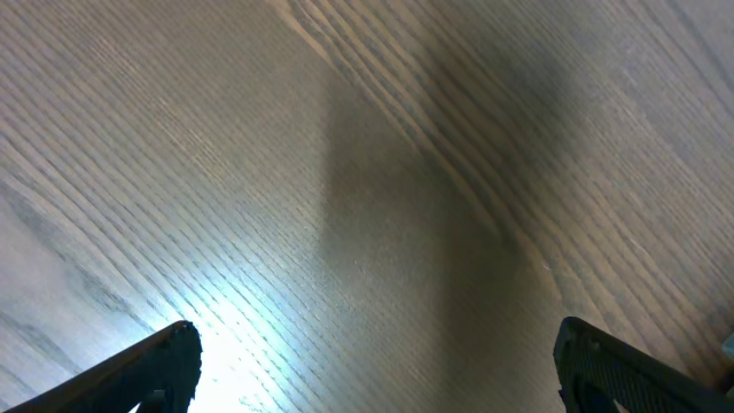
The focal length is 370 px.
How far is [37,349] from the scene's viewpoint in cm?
20.9

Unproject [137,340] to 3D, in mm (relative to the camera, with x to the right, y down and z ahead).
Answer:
(-136, 78, 216)

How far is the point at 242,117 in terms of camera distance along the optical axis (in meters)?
0.231

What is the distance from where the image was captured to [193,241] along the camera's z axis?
0.223 metres

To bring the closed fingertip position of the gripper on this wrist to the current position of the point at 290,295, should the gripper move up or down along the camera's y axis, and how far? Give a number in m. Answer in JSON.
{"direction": "down", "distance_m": 0.020}

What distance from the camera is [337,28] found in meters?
0.242

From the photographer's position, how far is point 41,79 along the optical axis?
8.51 inches

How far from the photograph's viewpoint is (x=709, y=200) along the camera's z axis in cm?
27.3

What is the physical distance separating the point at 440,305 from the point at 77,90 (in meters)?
0.258

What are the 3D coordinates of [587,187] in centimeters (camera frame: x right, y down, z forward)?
(15.4, -1.4, 26.0)

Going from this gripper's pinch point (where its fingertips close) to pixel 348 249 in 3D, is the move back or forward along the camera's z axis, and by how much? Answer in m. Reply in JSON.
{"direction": "forward", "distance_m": 0.140}

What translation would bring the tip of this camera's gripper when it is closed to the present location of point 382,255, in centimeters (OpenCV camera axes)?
(0.9, -0.3, 14.3)

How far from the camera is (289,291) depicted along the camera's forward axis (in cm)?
22.9

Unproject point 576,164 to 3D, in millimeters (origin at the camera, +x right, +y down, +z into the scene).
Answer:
(145, -30, 260)

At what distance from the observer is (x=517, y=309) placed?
249 millimetres

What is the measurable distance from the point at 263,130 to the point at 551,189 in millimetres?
197

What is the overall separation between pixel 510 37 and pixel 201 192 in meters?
0.231

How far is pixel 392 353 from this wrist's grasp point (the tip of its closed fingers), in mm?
153

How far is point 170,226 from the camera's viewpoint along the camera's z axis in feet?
0.727

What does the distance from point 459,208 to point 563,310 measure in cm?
10.1

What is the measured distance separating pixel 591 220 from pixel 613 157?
0.161 ft

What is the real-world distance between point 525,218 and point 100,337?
10.77 inches

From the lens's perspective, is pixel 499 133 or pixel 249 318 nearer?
pixel 249 318
